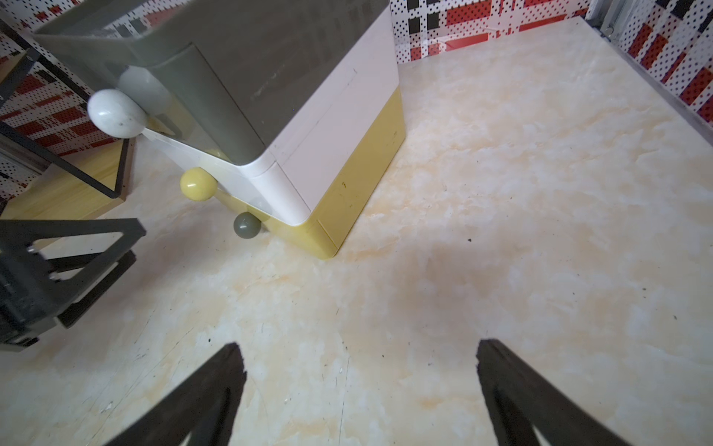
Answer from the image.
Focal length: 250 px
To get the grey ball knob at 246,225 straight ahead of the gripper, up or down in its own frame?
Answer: Move down.
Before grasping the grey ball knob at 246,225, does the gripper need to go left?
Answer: Yes
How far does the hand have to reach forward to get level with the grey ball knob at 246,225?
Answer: Something like 18.1 centimeters.
